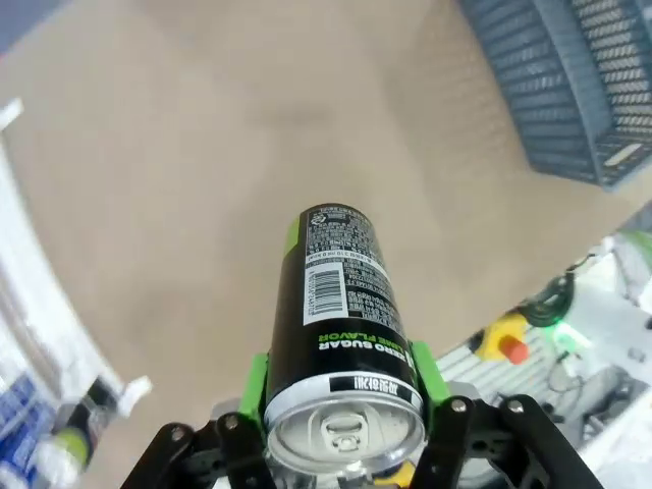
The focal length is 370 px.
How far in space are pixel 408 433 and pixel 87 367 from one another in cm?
40.7

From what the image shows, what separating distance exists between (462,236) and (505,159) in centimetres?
11.1

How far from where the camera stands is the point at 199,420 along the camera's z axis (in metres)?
0.407

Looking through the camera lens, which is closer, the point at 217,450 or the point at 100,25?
the point at 217,450

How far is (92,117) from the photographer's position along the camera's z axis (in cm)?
30.5

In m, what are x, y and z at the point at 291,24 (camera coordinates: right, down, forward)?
(-0.043, -0.244, 0.323)

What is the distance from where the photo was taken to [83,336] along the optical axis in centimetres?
35.0

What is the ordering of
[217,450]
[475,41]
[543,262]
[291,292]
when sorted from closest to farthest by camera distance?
[217,450]
[291,292]
[475,41]
[543,262]

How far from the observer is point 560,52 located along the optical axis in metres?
0.259

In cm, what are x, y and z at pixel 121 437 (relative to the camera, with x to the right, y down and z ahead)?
(-28.0, 23.2, 39.4)

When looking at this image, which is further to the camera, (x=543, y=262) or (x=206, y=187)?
(x=543, y=262)

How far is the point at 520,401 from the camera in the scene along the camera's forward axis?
0.103 m

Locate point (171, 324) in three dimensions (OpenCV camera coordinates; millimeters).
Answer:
(-176, 67, 372)

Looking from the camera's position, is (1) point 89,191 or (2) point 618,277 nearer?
(1) point 89,191

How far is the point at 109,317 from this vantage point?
1.171 feet

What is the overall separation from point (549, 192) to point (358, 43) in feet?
0.992

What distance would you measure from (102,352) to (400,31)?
0.496 m

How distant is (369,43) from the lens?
0.341 m

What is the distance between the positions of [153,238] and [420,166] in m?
0.292

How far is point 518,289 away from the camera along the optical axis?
443 mm

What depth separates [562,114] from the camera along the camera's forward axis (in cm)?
30.2

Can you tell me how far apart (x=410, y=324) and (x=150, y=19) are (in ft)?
1.480

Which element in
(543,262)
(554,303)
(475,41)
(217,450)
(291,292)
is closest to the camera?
(217,450)
